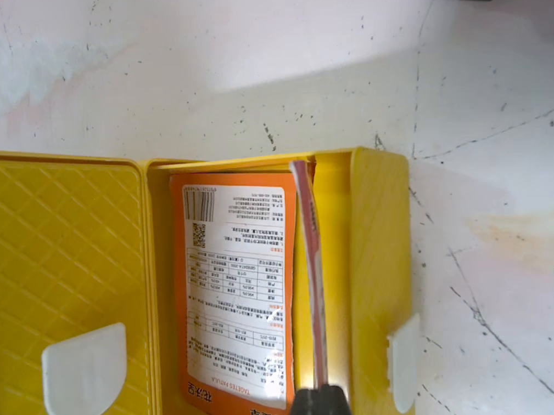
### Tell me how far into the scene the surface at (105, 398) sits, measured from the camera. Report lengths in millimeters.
Around 185mm.

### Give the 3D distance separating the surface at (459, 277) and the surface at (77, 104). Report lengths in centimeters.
Around 40.5cm.

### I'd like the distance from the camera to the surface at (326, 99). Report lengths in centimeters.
Around 22.3cm.

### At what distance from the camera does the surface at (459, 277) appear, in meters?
Around 0.180m.

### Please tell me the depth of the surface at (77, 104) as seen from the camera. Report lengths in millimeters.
Around 413mm.

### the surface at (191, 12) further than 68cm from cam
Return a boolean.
False

